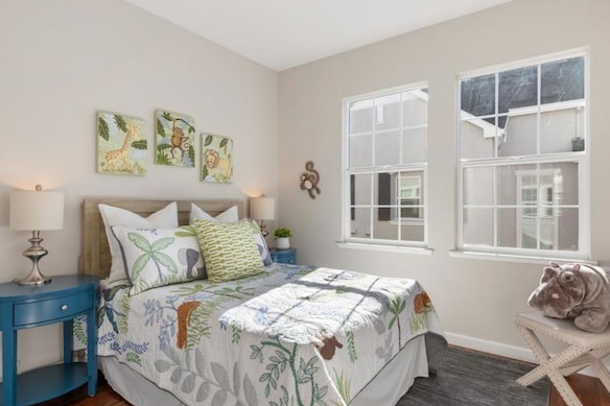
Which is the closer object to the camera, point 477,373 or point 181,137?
point 477,373

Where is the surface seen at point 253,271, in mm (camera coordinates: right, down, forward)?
(-371, 495, 2571)

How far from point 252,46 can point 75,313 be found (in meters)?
2.77

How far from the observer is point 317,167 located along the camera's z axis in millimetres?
3886

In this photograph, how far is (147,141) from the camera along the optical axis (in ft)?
9.65

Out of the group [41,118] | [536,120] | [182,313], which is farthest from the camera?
[536,120]

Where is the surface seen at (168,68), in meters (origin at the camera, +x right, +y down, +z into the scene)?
(-1.17, -1.16, 3.10)

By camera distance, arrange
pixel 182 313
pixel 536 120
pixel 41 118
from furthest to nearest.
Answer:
1. pixel 536 120
2. pixel 41 118
3. pixel 182 313

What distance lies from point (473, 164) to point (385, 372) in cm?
189

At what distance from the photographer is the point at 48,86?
2.38 meters

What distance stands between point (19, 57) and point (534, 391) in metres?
3.86

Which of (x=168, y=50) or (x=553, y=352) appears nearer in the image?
(x=553, y=352)

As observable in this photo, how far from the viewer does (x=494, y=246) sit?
2.93 m

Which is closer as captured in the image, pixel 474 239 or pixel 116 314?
pixel 116 314

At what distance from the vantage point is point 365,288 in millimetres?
2207

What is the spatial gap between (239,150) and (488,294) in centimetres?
266

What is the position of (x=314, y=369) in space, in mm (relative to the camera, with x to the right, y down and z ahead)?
(38, 636, 1360)

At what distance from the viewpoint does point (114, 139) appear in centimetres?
270

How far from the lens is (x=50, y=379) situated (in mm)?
2152

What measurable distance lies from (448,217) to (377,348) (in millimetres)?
1618

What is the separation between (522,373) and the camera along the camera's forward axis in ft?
8.20

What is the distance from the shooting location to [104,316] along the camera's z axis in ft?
7.34

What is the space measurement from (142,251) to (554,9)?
3.33 metres
